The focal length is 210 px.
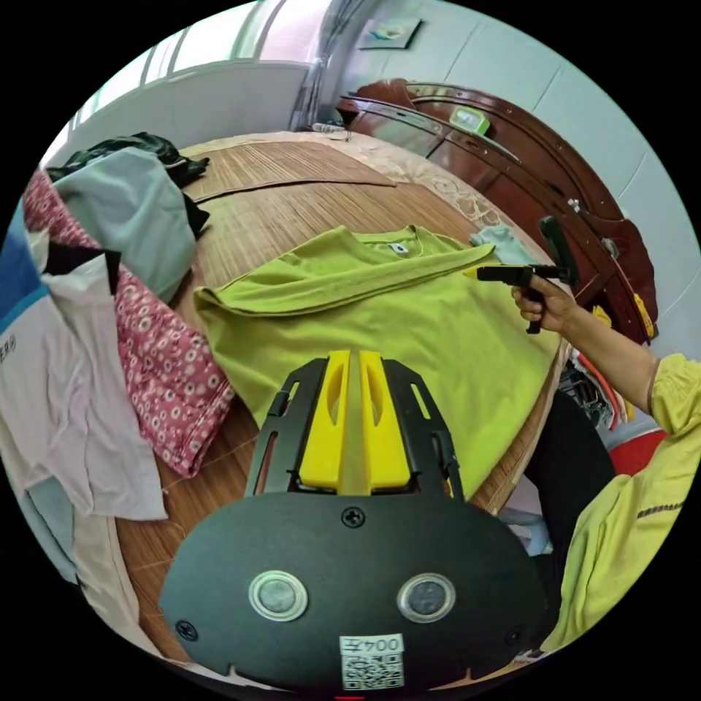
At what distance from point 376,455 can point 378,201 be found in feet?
2.366

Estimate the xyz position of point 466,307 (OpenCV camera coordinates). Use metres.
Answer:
(0.248, -0.113, 0.410)

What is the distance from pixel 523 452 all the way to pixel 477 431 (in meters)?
0.139

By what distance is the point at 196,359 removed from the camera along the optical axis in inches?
7.22

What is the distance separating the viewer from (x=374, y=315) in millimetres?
331

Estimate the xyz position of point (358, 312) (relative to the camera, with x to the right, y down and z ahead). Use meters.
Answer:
(0.007, -0.073, 0.324)

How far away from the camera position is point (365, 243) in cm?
41.4

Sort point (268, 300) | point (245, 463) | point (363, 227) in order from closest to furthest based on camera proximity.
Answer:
1. point (245, 463)
2. point (268, 300)
3. point (363, 227)

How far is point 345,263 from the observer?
1.210ft

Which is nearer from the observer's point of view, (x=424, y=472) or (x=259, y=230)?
(x=424, y=472)

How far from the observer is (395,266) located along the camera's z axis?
398 millimetres

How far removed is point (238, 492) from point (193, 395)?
12.0 cm

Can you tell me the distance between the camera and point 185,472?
0.155 meters

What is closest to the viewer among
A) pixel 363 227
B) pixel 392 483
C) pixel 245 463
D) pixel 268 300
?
pixel 392 483

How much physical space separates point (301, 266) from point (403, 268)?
20.9 centimetres

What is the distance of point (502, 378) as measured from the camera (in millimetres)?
348

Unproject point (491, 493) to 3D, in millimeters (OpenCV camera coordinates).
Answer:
(223, 220, 245)

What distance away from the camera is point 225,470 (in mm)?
190

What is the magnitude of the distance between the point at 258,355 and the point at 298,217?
0.374m

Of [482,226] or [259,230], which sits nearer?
[259,230]

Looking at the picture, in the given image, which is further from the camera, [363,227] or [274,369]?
[363,227]

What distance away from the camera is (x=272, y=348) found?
24.3 centimetres

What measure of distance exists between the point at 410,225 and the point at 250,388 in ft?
1.847
